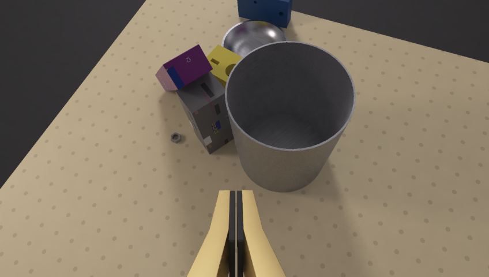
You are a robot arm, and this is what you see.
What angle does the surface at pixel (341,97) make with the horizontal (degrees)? 90
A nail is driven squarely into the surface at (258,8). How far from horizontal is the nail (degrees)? 0
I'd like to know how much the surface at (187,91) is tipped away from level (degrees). 0
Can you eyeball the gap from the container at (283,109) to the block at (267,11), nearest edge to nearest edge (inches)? 6.3
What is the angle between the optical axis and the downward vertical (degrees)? 25
